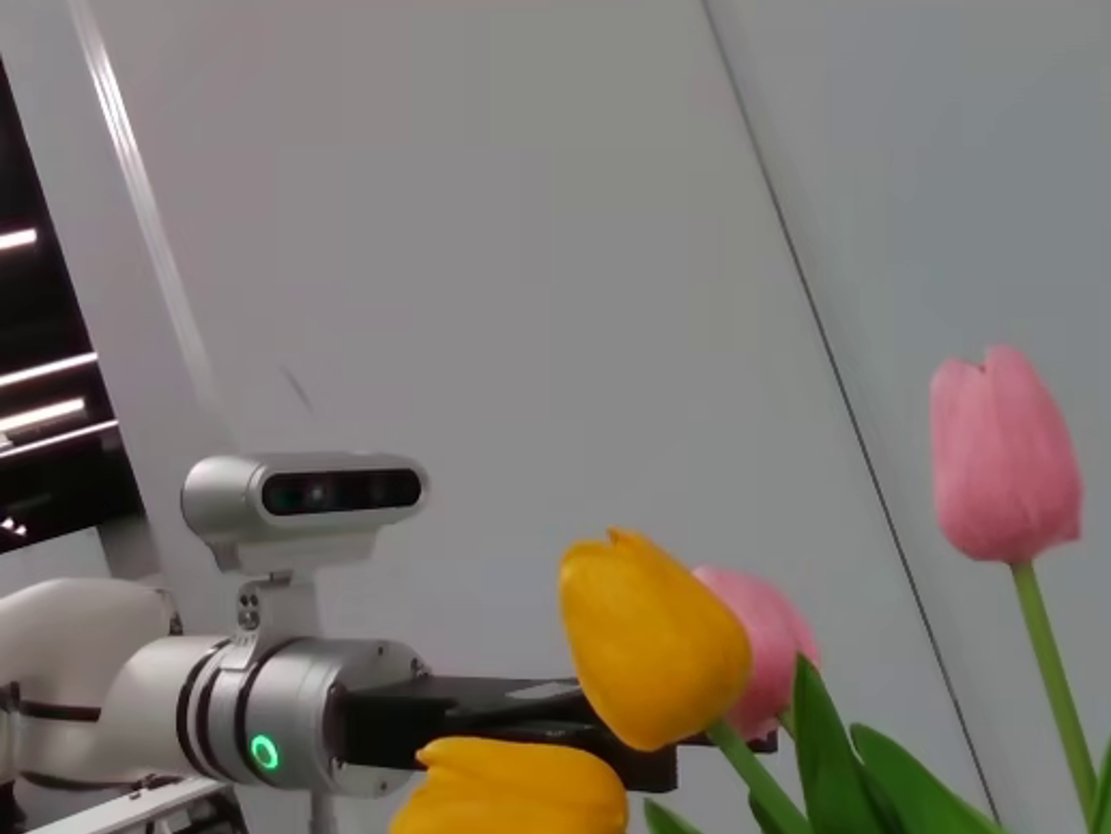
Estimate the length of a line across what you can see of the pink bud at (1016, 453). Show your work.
Actual size ≈ 2.8 cm
Endpoints: (932, 459), (1074, 450)
Size in pixels = √((1074 - 932)² + (459 - 450)²) = 142 px
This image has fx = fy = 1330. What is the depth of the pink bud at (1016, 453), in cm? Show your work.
Depth = focal length · actual size / size in pixels = 1330 · 2.8 / 142 = 26.2 cm
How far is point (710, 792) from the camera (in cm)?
75.1
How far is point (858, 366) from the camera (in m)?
0.816
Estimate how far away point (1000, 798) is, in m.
0.832
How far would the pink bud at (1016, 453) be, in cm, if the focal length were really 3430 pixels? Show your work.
Depth = focal length · actual size / size in pixels = 3430 · 2.8 / 142 = 67.6 cm
